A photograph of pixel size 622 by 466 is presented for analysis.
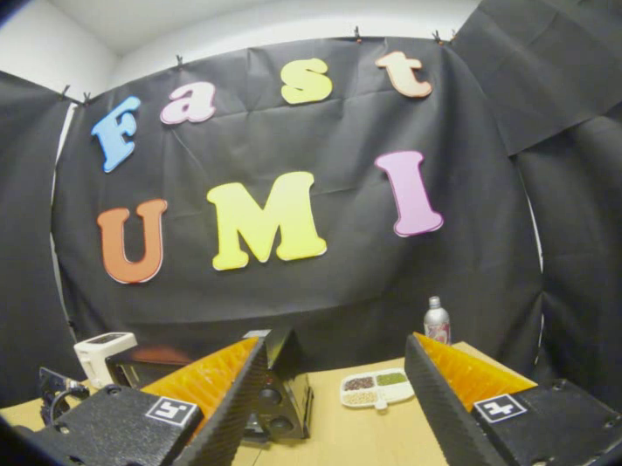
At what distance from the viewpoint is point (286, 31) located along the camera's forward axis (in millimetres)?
1018

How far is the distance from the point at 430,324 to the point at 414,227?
1.100ft

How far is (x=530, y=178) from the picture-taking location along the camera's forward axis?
0.696 m

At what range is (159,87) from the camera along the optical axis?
0.855m

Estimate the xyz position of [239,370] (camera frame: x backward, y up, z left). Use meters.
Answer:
(-0.109, -0.070, 0.033)

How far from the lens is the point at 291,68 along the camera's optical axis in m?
0.893

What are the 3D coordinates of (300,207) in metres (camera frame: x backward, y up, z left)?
(-0.829, 0.087, 0.030)

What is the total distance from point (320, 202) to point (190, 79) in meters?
0.788

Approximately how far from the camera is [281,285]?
800mm

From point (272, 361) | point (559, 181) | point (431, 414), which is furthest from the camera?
point (559, 181)

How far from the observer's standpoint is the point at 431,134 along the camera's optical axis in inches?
31.97

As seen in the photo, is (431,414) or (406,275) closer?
(431,414)

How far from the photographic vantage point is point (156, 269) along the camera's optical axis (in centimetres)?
78.3

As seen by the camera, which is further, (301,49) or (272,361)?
(301,49)

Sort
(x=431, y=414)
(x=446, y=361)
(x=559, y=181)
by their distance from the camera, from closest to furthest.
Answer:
(x=431, y=414) < (x=446, y=361) < (x=559, y=181)

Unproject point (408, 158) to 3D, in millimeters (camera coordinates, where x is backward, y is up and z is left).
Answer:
(-818, 269, -305)

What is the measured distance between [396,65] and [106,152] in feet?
3.789

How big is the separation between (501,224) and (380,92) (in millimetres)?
663

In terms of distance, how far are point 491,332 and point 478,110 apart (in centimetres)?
90.8

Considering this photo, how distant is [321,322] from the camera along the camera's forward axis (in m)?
0.779

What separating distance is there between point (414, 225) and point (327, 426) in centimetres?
65.1

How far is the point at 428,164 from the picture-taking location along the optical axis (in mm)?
807
